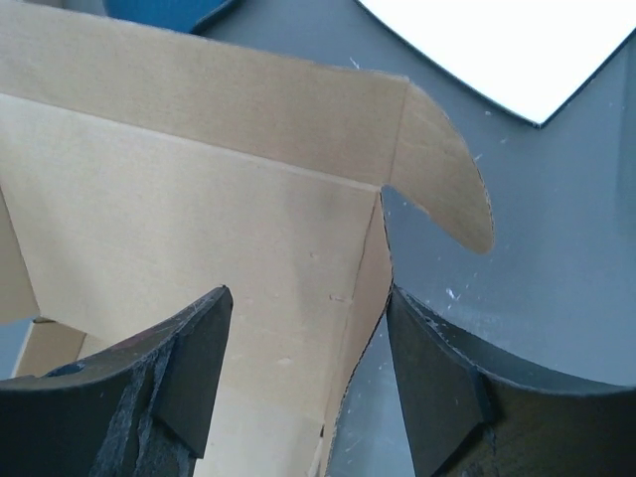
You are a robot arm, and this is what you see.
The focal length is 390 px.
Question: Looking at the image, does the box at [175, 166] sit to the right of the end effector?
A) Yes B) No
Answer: B

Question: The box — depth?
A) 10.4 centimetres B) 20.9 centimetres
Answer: B

